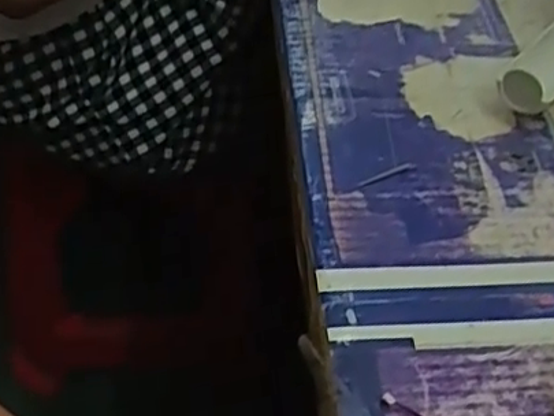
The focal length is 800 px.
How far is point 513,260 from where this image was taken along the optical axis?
0.381m

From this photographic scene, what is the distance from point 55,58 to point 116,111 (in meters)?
0.067

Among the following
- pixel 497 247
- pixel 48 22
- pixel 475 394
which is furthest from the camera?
pixel 48 22

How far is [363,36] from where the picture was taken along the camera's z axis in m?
0.492

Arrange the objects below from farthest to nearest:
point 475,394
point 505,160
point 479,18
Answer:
point 479,18, point 505,160, point 475,394

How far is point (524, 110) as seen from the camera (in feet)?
1.407

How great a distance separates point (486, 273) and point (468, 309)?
2.5 cm

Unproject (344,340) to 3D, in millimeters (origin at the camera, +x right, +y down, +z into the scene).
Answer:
(29, 57, 346)

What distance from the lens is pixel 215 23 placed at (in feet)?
2.178

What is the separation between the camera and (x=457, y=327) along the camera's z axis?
1.162ft

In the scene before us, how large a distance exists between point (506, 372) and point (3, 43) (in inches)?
18.46

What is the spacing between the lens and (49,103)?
25.74 inches

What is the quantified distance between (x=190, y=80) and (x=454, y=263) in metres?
0.348

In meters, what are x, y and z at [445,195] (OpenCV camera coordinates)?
(0.086, -0.007, 0.403)

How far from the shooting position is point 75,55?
0.626 meters

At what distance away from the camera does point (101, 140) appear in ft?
2.235

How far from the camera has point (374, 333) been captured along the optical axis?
34.9 centimetres

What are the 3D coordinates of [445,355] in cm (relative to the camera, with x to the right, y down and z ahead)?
(7.3, 6.4, 34.5)

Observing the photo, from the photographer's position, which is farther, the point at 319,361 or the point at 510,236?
the point at 510,236

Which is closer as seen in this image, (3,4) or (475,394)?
(475,394)

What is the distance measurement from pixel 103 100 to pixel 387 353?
40.2 centimetres

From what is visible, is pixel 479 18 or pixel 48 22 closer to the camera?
pixel 479 18

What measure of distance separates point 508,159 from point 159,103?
0.332 metres
